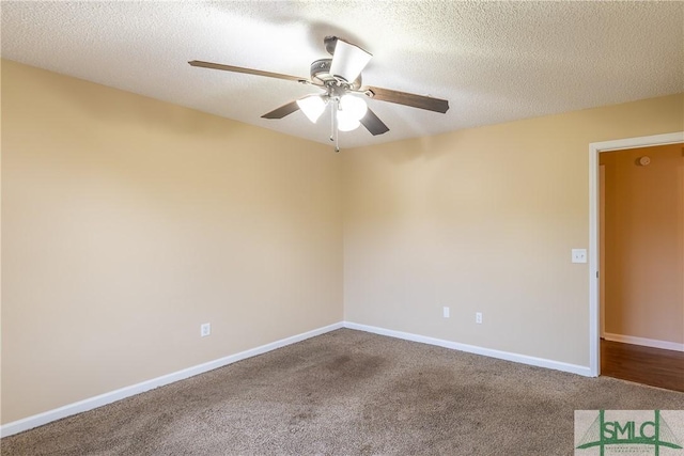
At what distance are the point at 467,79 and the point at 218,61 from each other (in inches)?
65.7

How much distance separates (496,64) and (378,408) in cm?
244

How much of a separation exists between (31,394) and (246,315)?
5.54 feet

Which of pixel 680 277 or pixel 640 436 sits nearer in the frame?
pixel 640 436

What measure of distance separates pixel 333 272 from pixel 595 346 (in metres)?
2.79

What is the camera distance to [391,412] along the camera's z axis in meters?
2.57

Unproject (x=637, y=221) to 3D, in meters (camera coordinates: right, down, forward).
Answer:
(3.31, -0.07, 4.16)

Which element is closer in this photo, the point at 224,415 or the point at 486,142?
the point at 224,415

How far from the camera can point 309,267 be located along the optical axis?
4.39 m

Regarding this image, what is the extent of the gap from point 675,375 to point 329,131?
154 inches

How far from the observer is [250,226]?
374cm

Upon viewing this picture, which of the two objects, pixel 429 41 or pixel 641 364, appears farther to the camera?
pixel 641 364

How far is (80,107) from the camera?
2609 mm

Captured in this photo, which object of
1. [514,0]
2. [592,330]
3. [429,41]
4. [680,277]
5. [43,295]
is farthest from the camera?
[680,277]

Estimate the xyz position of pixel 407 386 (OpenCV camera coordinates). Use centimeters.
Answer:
(53, 128, 300)

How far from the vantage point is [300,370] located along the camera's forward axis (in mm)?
3350

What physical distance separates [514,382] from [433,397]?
2.58 feet

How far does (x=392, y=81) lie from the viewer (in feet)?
8.59

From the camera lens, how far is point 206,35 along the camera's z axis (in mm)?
2016

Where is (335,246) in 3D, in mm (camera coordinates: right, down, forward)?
(-89, 233, 4766)

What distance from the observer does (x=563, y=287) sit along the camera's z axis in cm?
335

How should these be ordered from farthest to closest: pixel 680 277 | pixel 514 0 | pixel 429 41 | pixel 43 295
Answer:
pixel 680 277 → pixel 43 295 → pixel 429 41 → pixel 514 0

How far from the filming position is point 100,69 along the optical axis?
2.45 meters
